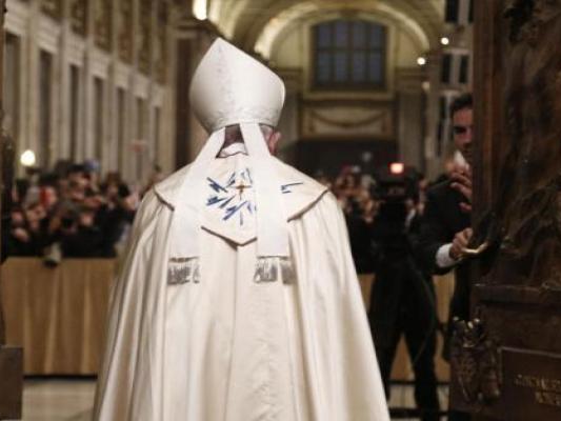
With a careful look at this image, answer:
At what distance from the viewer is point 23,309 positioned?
15.5 metres

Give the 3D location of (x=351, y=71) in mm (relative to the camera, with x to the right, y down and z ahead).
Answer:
(2267, -4484, 59906)

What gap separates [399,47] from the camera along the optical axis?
2333 inches

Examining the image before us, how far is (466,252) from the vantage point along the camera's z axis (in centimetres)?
793

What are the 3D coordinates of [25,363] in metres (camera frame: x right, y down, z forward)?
(-2.10, 1.26, 15.39)

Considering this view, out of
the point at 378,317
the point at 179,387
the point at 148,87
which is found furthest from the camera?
the point at 148,87

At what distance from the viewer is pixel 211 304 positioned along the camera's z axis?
6.27m

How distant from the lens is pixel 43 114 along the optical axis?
26235 millimetres

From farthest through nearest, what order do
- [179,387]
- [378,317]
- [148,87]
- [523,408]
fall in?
[148,87], [378,317], [523,408], [179,387]

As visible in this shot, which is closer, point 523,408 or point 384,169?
point 523,408

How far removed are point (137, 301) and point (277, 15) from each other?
51.1 metres

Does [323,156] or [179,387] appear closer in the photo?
[179,387]

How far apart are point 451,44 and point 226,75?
10445mm

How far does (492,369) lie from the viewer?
7812 mm

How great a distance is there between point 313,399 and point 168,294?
23.4 inches

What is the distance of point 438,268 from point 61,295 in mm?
7523

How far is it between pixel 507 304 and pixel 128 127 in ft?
86.5

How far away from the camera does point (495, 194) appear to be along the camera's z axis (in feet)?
26.0

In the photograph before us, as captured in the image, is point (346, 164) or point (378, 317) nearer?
point (378, 317)

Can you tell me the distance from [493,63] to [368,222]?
23.1 ft

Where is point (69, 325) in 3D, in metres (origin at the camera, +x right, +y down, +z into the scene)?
(-1.76, 0.96, 15.54)

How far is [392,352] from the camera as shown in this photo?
442 inches

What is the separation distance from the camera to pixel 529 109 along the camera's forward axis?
302 inches
